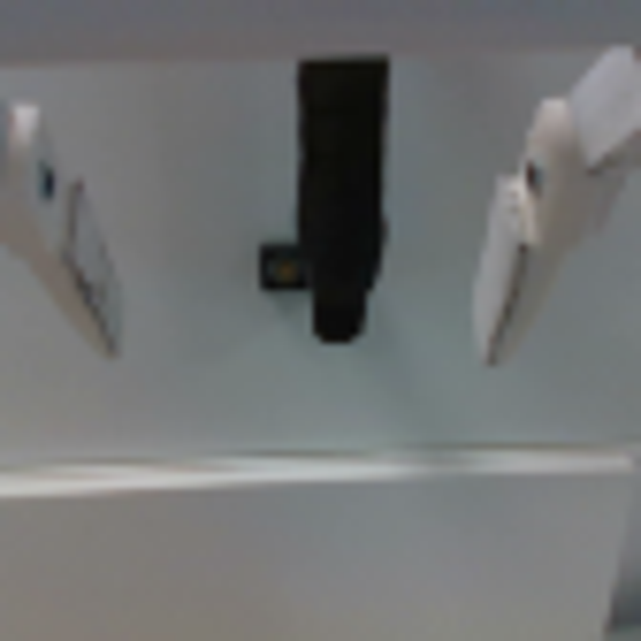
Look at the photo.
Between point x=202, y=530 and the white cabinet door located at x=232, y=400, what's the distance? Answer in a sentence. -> The distance from point x=202, y=530 to the white cabinet door located at x=232, y=400 is 65 millimetres.
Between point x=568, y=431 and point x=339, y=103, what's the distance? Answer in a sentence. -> The distance from point x=568, y=431 to point x=339, y=103 is 224 millimetres.
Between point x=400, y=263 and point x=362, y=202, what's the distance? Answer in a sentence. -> The distance from point x=400, y=263 to point x=362, y=202 is 91 millimetres.
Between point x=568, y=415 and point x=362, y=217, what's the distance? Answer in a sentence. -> The distance from point x=568, y=415 to point x=362, y=217 is 185 millimetres.
